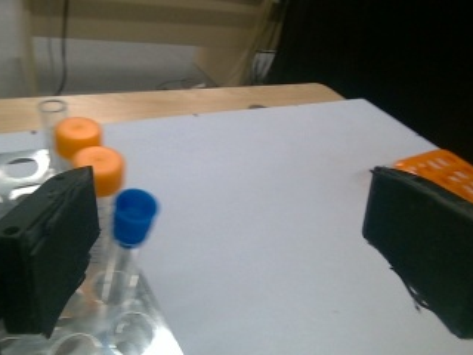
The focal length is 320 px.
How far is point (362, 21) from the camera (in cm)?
124.4
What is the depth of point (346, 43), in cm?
132.3
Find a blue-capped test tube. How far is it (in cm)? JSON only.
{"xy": [136, 203], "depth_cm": 12.0}
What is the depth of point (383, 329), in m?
0.25
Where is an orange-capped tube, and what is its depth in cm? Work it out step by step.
Pixel: (77, 129)
Opposite edges: (55, 138), (101, 138)
Apparent span = 101 - 55 = 46 px
Physical span ≈ 1.9 cm
Distance = focal length · physical span / apparent span = 320 · 1.9 / 46 = 13.2 cm
